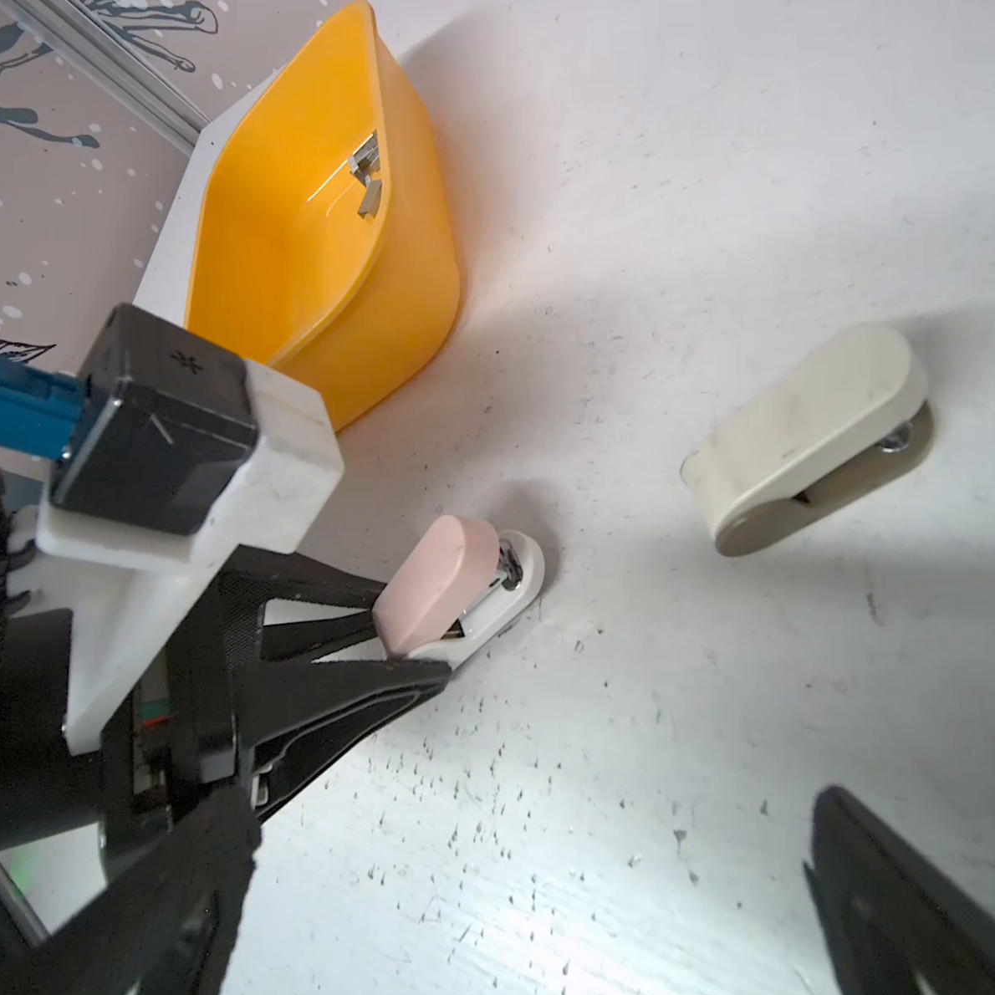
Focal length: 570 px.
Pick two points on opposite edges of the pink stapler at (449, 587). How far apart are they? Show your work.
Actual size ≈ 4.3 cm
Endpoints: (408, 557), (504, 629)
Size in pixels = √((504 - 408)² + (629 - 557)²) = 120 px
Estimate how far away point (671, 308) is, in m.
0.220
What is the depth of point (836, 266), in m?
0.188
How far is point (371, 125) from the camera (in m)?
0.394
